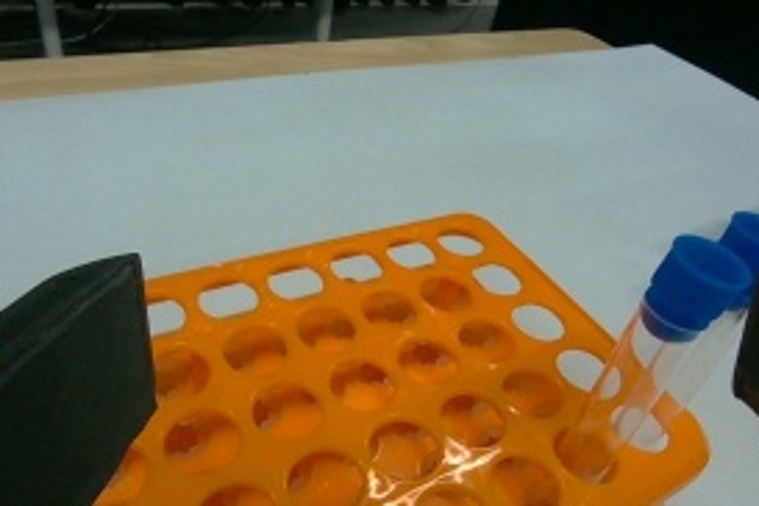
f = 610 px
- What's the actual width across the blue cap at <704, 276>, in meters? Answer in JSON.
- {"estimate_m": 0.015}
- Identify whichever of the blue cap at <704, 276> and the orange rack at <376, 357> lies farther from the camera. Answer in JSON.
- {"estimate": "orange rack"}
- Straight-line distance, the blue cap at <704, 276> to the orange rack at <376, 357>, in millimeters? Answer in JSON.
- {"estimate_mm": 92}
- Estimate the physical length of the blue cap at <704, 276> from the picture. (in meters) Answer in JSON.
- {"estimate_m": 0.024}
